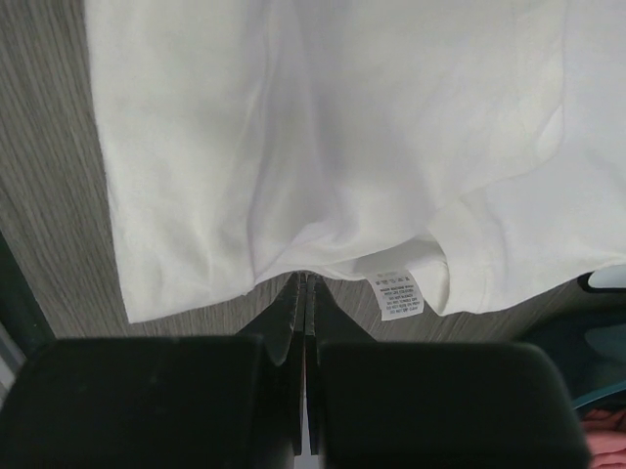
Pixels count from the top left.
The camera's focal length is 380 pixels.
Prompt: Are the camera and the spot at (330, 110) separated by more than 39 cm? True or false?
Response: False

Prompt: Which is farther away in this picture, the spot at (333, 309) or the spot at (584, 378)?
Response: The spot at (584, 378)

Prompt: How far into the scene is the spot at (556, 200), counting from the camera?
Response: 23.1 cm

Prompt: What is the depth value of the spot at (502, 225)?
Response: 23.4 cm

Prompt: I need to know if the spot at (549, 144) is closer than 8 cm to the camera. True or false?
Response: False

